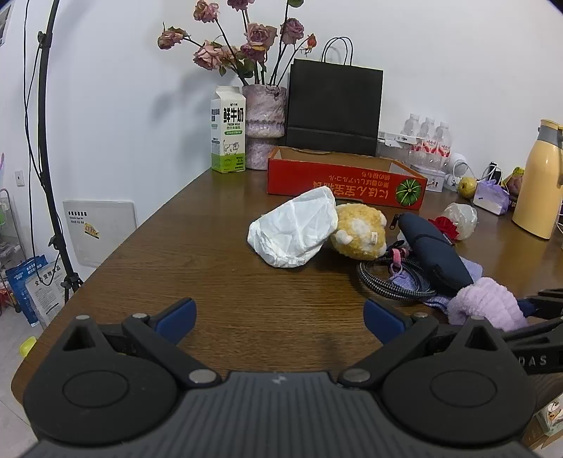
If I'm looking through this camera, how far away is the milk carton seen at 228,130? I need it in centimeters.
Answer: About 62.7 centimeters from the camera.
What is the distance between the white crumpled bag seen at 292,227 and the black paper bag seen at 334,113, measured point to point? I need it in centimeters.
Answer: Just about 51.2 centimeters.
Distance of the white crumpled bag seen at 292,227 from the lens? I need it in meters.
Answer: The white crumpled bag seen at 292,227 sits about 0.271 meters away.
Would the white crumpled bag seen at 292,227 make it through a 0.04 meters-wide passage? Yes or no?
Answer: no
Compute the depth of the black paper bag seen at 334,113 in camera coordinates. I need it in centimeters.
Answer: The depth is 64.6 centimeters.
